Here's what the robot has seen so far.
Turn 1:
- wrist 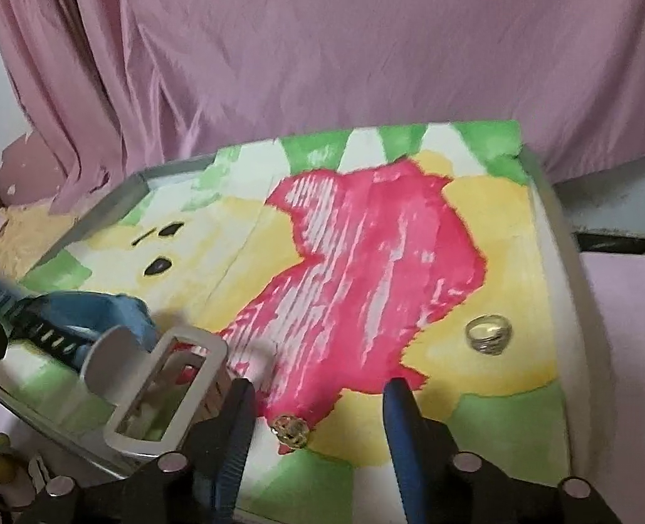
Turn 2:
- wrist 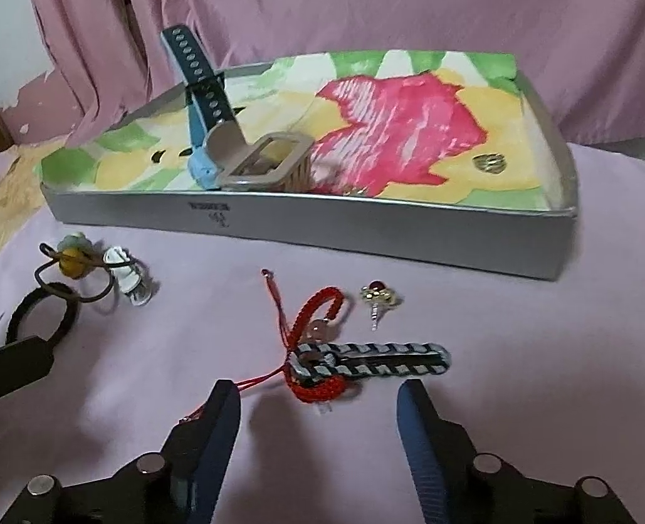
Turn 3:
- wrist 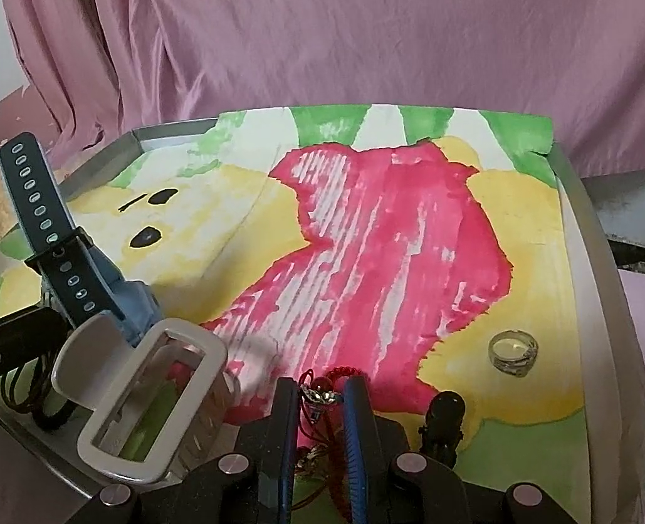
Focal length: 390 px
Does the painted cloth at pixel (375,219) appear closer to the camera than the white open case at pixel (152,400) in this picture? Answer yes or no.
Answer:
no
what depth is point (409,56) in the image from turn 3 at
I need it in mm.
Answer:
735
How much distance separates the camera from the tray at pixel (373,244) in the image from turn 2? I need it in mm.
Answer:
169
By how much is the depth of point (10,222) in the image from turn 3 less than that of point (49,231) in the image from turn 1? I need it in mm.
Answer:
223
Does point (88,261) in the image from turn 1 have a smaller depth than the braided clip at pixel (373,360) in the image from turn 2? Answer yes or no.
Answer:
no
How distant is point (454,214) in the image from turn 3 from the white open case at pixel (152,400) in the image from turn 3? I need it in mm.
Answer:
173
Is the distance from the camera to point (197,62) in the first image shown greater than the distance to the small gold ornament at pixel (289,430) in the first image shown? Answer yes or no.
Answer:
yes
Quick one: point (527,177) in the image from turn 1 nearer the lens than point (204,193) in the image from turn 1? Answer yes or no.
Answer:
yes
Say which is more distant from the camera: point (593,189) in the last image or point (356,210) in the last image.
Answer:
point (593,189) in the last image
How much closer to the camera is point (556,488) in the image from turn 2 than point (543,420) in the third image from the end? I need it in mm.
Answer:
53
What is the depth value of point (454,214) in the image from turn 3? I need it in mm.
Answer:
202
